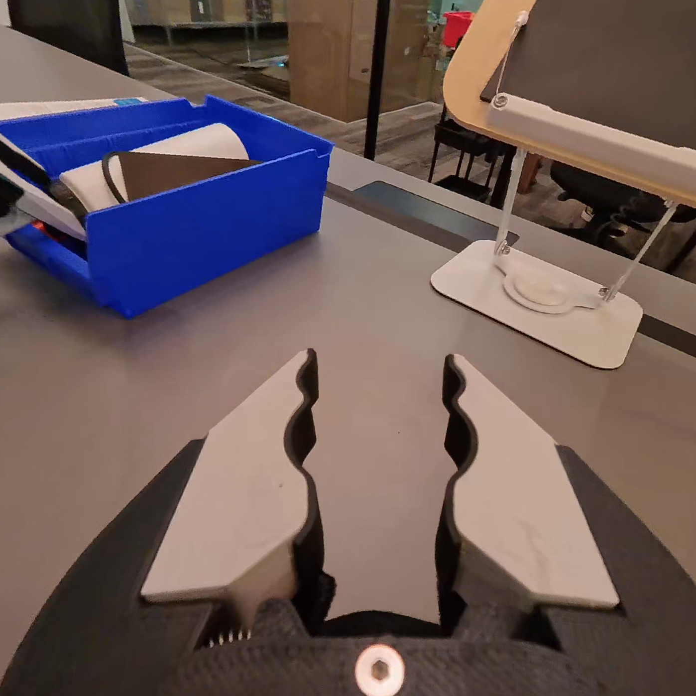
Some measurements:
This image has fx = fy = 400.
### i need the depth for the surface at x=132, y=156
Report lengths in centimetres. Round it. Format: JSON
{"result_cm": 44}

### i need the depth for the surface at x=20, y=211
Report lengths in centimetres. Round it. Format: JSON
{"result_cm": 37}

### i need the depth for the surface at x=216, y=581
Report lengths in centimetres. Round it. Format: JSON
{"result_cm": 6}

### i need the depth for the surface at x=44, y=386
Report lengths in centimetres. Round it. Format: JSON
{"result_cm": 32}

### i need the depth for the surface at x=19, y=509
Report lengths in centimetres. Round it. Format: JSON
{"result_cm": 25}

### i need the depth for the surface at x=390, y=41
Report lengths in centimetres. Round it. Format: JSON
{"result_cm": 342}

